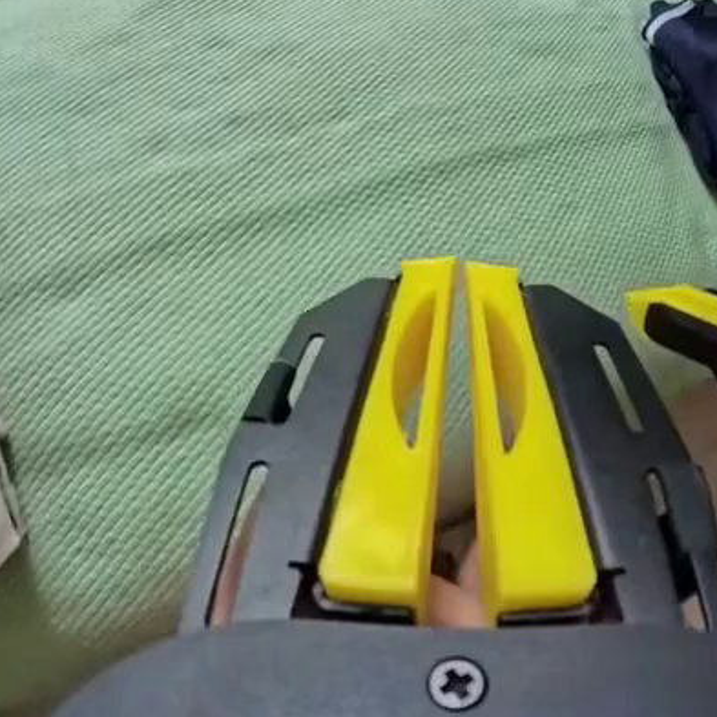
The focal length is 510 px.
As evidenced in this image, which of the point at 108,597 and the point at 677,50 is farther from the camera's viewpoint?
the point at 677,50

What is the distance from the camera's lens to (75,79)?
0.413 metres

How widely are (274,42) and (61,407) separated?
39.1 centimetres

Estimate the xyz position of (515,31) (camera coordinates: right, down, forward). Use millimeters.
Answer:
(178, -395, 521)

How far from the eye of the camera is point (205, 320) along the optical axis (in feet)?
1.359

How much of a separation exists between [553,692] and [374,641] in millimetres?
21

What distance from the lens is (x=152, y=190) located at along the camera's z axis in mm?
416

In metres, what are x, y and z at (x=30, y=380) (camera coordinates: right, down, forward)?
(-0.261, 0.023, 0.372)

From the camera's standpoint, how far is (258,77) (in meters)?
0.452

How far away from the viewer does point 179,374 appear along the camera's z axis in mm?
403

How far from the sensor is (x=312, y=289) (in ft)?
1.444

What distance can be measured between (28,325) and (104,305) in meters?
0.067

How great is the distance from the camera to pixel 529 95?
1.663ft

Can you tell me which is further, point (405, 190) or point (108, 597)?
point (405, 190)

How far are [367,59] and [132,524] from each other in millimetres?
480

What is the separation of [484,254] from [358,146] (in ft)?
0.520

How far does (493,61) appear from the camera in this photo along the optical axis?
50.6 centimetres

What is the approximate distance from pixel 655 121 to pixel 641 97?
0.038 m

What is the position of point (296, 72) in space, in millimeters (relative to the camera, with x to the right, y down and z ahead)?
(-71, -278, 460)

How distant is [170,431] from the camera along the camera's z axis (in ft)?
1.299

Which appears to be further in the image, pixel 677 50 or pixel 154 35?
pixel 677 50
